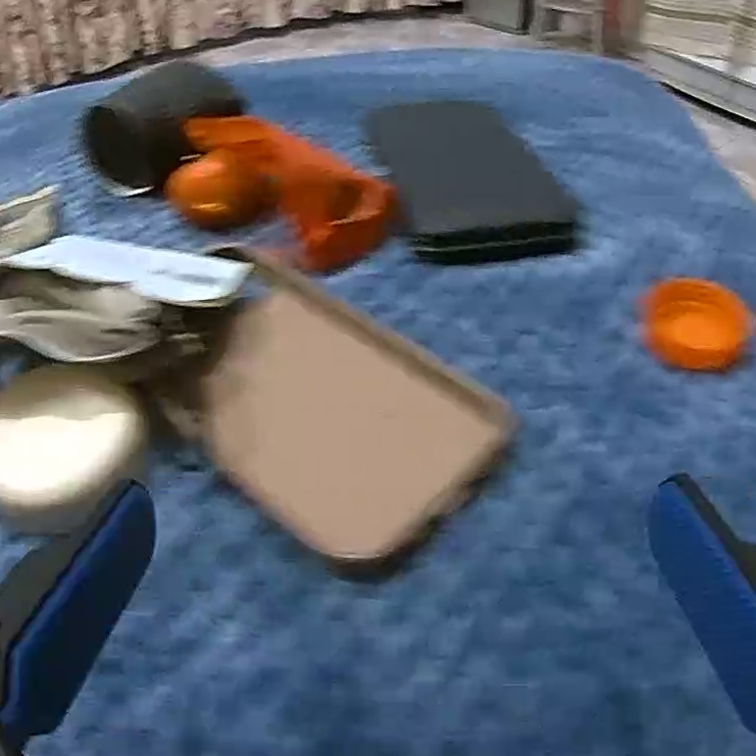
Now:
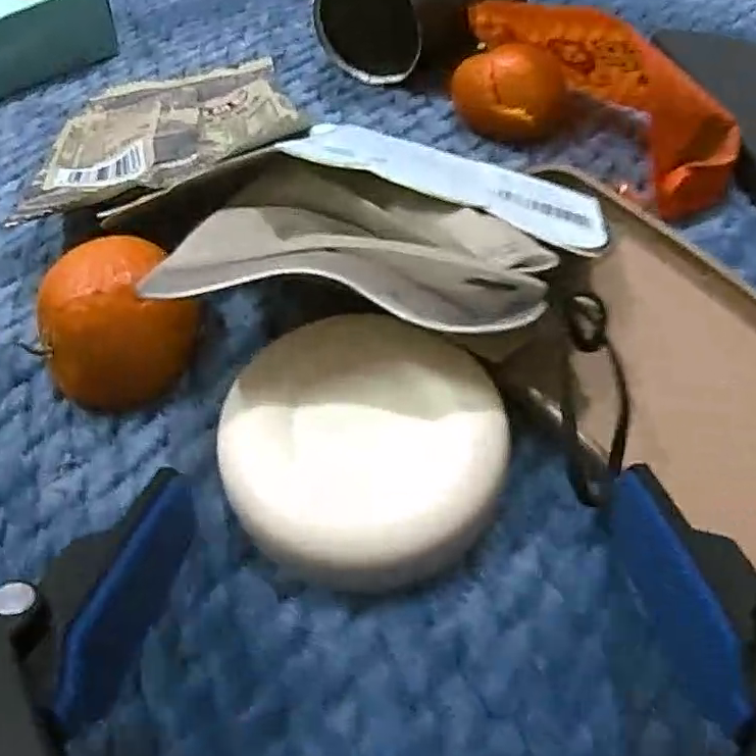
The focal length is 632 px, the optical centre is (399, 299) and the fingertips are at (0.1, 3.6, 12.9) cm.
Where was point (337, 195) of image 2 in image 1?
[37, 288]
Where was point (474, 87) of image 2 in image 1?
[181, 192]
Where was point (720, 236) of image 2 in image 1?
[361, 276]
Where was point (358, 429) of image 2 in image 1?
[44, 430]
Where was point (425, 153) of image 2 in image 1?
[117, 249]
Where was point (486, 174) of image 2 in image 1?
[156, 259]
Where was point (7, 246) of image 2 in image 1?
out of view
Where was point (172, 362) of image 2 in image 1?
out of view
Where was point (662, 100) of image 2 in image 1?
[299, 178]
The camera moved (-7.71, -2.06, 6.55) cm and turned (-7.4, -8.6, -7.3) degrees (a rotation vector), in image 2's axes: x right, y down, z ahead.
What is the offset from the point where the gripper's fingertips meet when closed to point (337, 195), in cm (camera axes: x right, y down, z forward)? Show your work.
Match in image 1: (37, 288)
Lens distortion: too large to triangulate
Depth by eye ~ 13.9 cm
Right of the camera = (x - centre x) * depth / focal length = (337 - 399) * 13.9 / 632 = -1.4 cm
Down from the camera = (y - centre y) * depth / focal length = (195 - 299) * 13.9 / 632 = -2.3 cm
From the fingertips = (right, down, depth) - fingertips = (-1.4, -2.3, 13.9) - (0.1, 3.6, 12.9) = (-1.5, -5.9, 1.0) cm
Between the fingers? no
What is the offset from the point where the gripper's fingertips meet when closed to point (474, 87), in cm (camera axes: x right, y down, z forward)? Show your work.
Match in image 1: (181, 192)
Lens distortion: too large to triangulate
Depth by eye ~ 21.6 cm
Right of the camera ~ 2.7 cm
Down from the camera ~ -7.6 cm
From the fingertips = (right, down, depth) - fingertips = (2.7, -7.6, 21.6) - (0.1, 3.6, 12.9) = (2.6, -11.2, 8.7) cm
Between the fingers? no
